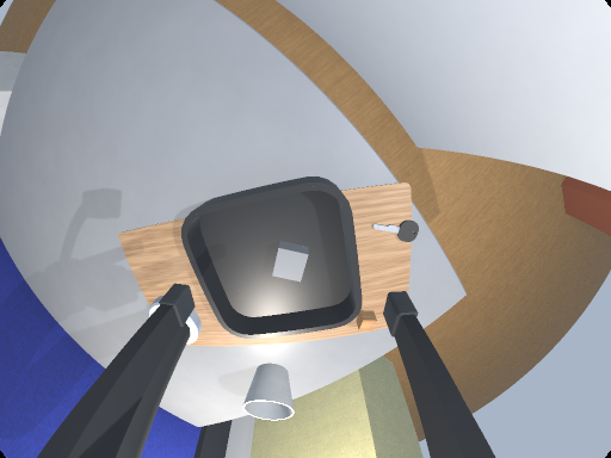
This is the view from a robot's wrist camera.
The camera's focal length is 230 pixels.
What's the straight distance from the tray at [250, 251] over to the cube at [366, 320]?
roughly 17.9 cm
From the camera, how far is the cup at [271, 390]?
roughly 29.6 cm
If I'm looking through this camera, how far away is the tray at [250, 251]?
roughly 27.3 cm
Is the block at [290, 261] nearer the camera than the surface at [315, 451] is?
yep
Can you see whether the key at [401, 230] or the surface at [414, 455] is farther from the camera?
the surface at [414, 455]
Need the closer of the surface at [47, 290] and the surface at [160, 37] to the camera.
the surface at [160, 37]
